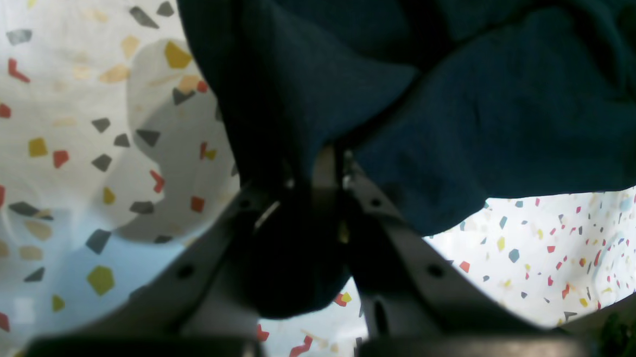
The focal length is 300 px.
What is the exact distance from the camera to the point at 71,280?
145mm

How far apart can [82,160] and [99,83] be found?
3.8 cm

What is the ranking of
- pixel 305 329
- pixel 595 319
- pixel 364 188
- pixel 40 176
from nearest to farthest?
pixel 364 188, pixel 40 176, pixel 305 329, pixel 595 319

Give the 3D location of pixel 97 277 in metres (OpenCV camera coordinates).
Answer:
(-0.113, 0.051, 0.149)

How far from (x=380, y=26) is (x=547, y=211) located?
10.63 inches

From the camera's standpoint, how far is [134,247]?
0.154 m

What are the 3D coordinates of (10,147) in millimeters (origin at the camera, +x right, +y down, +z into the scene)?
(-139, -14, 129)

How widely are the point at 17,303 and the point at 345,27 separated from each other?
0.218 m

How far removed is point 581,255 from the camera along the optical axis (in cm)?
34.6

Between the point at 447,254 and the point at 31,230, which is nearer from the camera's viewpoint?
the point at 31,230

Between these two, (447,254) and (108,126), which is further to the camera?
(447,254)

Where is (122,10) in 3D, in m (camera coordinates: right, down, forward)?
(-0.094, -0.082, 0.139)

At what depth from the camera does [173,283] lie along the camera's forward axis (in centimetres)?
6.1

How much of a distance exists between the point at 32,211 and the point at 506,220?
342mm

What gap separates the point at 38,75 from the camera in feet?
0.426

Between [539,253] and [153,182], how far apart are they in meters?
0.360

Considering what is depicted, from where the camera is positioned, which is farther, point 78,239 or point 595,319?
point 595,319

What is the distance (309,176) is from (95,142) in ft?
0.379

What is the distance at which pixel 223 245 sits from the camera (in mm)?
72

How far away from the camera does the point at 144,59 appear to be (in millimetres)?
146

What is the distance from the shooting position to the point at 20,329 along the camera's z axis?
0.139 metres

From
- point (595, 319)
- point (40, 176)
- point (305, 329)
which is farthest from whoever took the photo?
point (595, 319)

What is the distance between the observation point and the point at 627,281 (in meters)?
0.400
